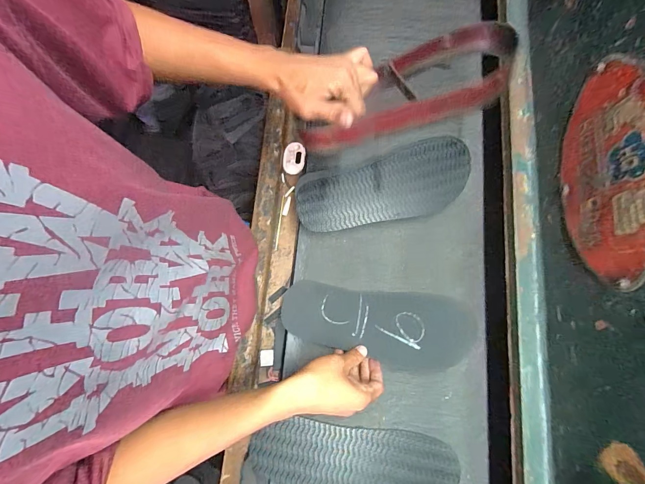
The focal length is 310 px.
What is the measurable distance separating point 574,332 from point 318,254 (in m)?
0.336

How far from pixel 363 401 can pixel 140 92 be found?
466 mm

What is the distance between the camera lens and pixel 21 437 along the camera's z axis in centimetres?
18.6

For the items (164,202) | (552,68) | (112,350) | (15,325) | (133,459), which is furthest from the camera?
(552,68)

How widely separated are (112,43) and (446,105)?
0.369 metres

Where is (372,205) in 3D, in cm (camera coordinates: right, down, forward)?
(7.9, -5.8, 49.6)

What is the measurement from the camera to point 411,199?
502mm

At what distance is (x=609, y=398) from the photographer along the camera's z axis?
28.9 cm

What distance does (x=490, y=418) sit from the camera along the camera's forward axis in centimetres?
45.3

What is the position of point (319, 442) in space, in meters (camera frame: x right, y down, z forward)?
(-0.005, 0.285, 0.442)

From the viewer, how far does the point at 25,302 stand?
0.201m

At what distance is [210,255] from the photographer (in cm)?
39.7

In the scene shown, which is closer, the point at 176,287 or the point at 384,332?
the point at 176,287

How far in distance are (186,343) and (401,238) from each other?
346 millimetres

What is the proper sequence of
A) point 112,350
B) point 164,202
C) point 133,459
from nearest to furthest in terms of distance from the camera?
point 112,350 → point 164,202 → point 133,459

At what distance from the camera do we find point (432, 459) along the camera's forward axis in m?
0.438

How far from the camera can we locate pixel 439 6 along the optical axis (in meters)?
0.586

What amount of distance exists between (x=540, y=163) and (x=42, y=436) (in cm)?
56.2

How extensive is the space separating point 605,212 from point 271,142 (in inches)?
19.00

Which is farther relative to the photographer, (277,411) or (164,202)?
(277,411)

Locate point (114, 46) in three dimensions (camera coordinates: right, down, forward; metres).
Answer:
(-0.221, -0.208, 0.331)

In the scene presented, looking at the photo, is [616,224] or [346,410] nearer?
[616,224]

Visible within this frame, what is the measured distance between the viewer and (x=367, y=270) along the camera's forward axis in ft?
1.655
